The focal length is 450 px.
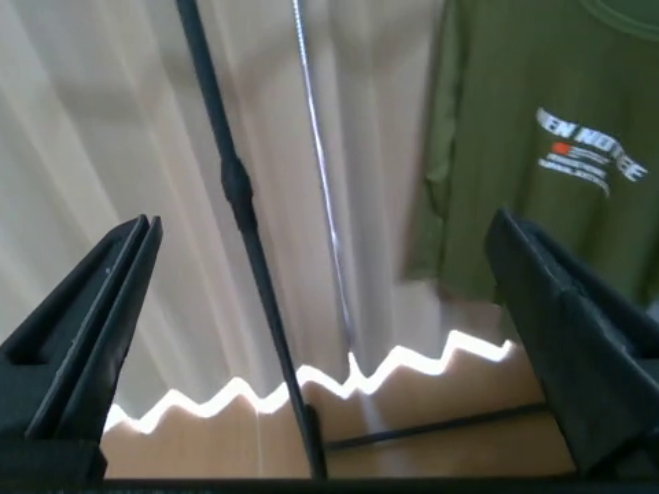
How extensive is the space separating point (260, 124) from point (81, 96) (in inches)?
10.58

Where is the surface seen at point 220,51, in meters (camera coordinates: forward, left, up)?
(0.637, 0.160, 0.285)

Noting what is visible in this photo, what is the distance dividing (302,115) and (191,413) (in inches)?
34.35

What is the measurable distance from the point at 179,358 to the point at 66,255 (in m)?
0.364

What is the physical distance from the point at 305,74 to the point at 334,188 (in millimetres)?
205

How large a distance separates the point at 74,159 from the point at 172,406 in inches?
28.94

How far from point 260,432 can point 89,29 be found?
962mm

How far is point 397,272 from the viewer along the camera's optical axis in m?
0.931

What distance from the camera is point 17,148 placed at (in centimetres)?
66.4

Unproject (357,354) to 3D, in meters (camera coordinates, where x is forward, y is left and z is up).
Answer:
(1.089, -0.063, -0.258)

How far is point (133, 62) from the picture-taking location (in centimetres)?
60.9

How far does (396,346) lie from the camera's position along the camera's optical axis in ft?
3.580

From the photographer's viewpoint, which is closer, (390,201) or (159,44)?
(159,44)

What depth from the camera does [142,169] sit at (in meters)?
0.715

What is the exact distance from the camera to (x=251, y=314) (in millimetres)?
976

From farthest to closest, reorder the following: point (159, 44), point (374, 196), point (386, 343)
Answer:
point (386, 343) → point (374, 196) → point (159, 44)

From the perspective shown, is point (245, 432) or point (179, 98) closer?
point (179, 98)

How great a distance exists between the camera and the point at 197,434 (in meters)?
1.142

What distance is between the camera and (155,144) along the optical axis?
68.7cm

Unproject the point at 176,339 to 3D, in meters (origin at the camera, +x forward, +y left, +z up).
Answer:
(0.991, 0.350, -0.210)

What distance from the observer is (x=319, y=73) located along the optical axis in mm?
665

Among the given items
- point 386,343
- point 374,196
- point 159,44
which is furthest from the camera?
point 386,343

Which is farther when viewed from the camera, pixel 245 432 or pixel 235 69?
pixel 245 432
